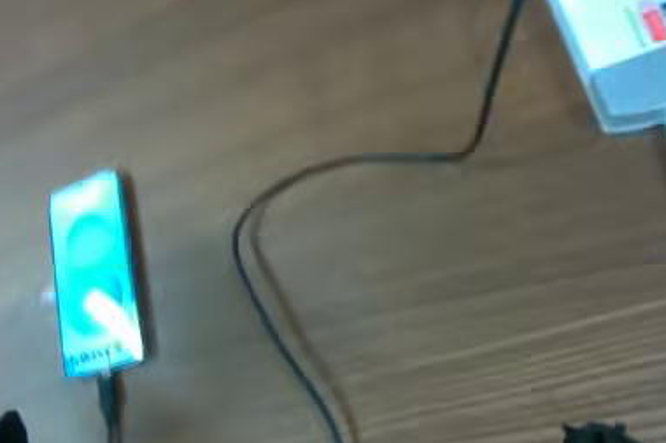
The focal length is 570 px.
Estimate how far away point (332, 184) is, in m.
0.370
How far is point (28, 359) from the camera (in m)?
0.426
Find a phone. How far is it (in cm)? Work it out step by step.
Position in the image: (93, 242)
Edges: (90, 175), (107, 374)
Apparent size = √((107 - 90)² + (374 - 175)²) = 200 px
Physical size ≈ 15.0 cm
Depth = focal length · physical size / apparent size = 570 · 15.0 / 200 = 42.8 cm
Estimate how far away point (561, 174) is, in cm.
32.2
